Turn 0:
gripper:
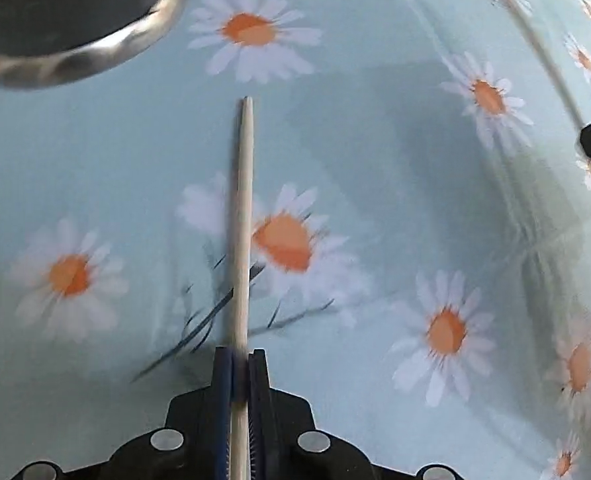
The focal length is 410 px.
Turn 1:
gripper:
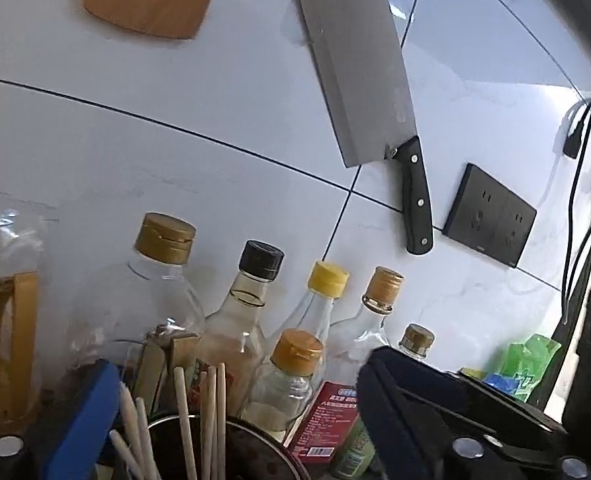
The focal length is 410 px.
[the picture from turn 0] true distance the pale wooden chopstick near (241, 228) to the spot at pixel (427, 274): 7.6 centimeters
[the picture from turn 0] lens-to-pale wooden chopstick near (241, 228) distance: 14.0 centimeters
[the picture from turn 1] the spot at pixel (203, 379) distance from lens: 22.7 centimeters
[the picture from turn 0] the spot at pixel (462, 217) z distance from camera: 17.1 centimeters
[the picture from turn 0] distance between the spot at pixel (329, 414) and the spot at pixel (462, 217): 10.1 centimeters
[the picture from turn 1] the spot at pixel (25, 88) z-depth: 24.6 centimeters
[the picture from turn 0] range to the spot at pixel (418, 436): 14.0 centimeters
